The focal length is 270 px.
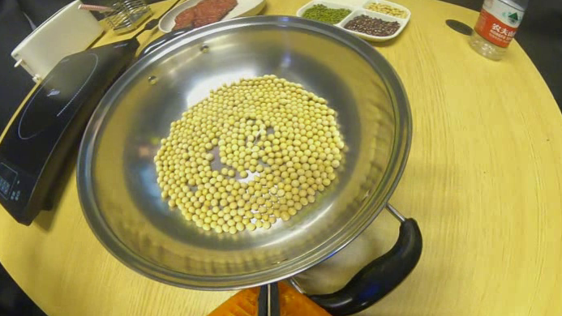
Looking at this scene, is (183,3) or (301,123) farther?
(183,3)

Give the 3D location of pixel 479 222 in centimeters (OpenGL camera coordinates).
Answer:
(17.9, -6.0, -17.6)

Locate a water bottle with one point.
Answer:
[499,7]

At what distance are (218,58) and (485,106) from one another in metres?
0.31

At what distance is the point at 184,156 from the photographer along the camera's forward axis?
225mm

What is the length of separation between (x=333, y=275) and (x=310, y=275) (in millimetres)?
18

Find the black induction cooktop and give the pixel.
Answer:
(49,113)

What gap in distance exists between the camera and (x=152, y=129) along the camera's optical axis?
0.24 m

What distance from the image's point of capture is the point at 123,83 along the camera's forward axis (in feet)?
0.70

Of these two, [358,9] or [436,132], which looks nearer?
[436,132]

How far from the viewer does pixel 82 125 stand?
274 millimetres

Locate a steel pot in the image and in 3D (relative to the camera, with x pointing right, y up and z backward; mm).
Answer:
(114, 203), at (-131, -39, -172)

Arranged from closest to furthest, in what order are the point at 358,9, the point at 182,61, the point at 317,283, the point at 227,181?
the point at 317,283 → the point at 227,181 → the point at 182,61 → the point at 358,9

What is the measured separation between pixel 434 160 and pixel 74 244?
403mm

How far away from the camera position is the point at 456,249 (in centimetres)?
16.9

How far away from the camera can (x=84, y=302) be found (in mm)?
178

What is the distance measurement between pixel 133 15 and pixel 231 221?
0.58 metres

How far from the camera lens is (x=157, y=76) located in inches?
9.26

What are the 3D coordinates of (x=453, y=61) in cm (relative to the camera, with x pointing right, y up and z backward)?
(24.1, 15.9, -28.2)

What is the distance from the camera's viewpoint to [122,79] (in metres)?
0.21
